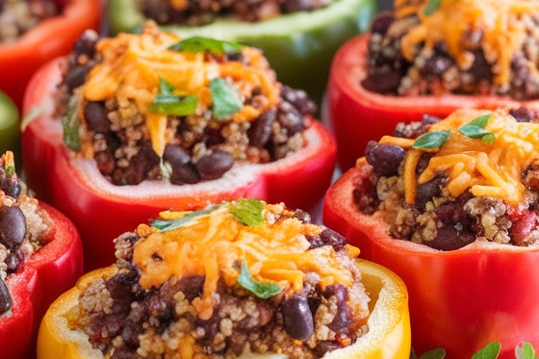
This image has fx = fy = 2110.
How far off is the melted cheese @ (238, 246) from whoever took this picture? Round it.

Maybe 51cm.

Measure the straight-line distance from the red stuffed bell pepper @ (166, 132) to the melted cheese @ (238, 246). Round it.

I get 7cm.

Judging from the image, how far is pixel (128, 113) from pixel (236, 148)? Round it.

Roughly 3cm in a straight line.

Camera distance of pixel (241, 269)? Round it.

It's about 51cm away.

